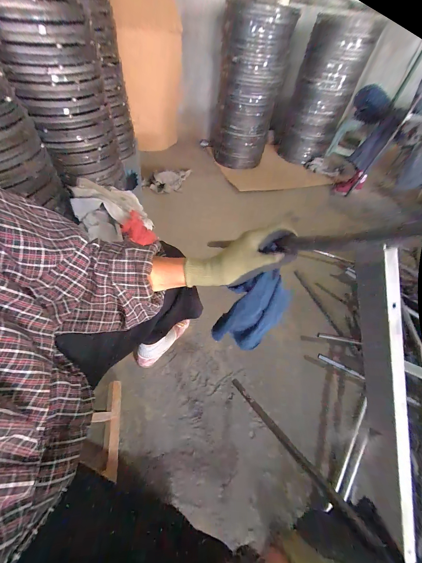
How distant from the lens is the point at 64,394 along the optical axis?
0.288 metres

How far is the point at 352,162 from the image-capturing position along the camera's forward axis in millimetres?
1539

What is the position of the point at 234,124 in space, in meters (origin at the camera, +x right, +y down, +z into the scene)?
(0.170, -1.123, 1.494)

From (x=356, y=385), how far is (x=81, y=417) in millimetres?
832

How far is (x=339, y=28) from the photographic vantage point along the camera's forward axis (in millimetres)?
1169

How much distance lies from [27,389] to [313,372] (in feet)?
2.849

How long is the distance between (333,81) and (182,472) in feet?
6.642

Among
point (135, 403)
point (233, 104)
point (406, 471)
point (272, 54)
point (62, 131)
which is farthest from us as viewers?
point (233, 104)

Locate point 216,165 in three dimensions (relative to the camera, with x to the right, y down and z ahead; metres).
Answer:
(0.049, -1.003, 1.799)

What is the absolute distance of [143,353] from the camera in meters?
0.675

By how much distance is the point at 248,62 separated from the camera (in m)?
1.143

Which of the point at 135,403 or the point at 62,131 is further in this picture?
the point at 62,131

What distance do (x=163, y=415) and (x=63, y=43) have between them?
1.301 metres

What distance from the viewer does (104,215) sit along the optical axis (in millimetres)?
884

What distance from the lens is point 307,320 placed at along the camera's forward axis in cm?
88.6

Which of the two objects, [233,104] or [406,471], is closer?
[406,471]

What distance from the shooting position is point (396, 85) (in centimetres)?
156.4

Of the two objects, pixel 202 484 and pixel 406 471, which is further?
pixel 202 484

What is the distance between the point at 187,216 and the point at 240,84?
862 mm

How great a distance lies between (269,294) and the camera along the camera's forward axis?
1.037 ft

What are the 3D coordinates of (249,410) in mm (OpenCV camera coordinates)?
(128, 425, 687)

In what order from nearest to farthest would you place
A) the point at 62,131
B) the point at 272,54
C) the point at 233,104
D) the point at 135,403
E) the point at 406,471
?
1. the point at 406,471
2. the point at 135,403
3. the point at 62,131
4. the point at 272,54
5. the point at 233,104

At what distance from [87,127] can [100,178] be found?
0.203 m
